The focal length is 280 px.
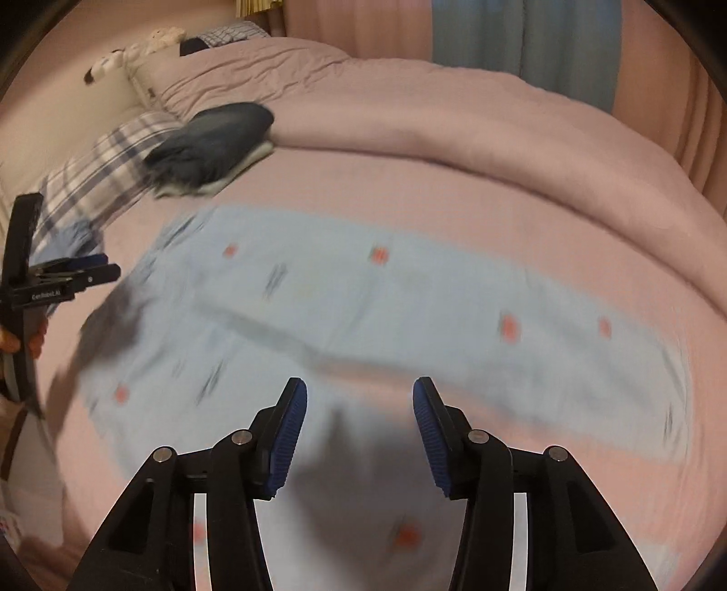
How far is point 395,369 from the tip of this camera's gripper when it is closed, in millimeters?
54

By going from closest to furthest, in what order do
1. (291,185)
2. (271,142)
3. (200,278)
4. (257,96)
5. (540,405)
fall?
(540,405)
(200,278)
(291,185)
(271,142)
(257,96)

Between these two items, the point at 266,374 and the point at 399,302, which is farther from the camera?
the point at 399,302

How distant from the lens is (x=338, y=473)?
140mm

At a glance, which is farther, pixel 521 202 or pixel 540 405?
pixel 521 202

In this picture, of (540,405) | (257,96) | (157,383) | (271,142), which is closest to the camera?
(540,405)

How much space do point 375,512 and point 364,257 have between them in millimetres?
201

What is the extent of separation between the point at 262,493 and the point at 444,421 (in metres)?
0.061

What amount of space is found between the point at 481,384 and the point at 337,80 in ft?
2.827

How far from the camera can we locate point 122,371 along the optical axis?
0.625 ft

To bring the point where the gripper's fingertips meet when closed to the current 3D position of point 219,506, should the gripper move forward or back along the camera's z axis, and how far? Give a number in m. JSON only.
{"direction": "back", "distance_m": 0.081}

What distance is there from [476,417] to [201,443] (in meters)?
0.178

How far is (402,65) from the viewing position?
0.655m

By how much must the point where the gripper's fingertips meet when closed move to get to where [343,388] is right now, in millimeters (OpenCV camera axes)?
(-13, 12, 41)

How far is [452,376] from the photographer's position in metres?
0.176

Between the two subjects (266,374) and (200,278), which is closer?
(266,374)

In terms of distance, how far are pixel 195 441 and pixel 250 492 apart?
128mm

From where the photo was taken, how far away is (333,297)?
0.226 meters

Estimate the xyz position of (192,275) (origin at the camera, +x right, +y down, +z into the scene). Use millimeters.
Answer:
(-181, -36, 263)

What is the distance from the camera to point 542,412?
0.150 meters

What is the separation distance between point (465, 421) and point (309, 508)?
0.340 ft

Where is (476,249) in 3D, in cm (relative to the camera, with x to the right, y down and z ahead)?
(10.5, -5.5, 24.8)

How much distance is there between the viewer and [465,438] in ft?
0.251

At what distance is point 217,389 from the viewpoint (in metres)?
0.177

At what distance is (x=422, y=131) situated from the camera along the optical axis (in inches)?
14.10

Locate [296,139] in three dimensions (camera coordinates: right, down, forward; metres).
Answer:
(-0.125, -0.319, 0.460)

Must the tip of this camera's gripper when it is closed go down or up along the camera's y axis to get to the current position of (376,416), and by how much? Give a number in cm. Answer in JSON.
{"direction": "down", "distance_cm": 2.6}
